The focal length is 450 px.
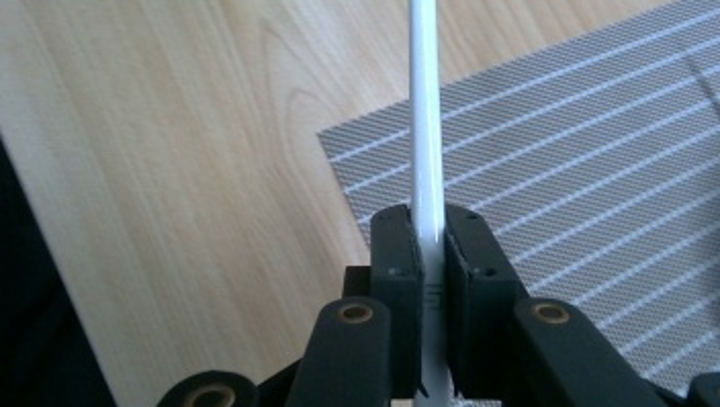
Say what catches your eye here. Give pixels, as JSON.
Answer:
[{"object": "stick", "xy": [424, 95]}]

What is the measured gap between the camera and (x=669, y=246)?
181 mm

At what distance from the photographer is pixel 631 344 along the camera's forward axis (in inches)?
6.70

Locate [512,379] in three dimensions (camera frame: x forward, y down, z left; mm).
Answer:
(72, 29, -25)

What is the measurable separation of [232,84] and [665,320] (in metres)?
0.197

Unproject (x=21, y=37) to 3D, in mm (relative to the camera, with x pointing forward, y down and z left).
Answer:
(166, -59, 121)

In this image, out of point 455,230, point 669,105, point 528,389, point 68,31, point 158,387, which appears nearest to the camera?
point 528,389

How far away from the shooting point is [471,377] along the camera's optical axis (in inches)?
3.01

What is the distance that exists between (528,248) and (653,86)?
3.92 inches

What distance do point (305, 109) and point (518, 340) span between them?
0.424 ft

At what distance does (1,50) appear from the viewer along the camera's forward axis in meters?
0.165

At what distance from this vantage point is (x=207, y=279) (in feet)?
0.514

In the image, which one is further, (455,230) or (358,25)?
(358,25)

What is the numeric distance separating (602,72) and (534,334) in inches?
6.78

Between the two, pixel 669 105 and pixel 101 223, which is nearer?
pixel 101 223

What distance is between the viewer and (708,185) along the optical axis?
0.189m

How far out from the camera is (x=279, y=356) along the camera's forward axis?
0.506 feet

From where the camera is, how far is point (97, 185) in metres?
0.159
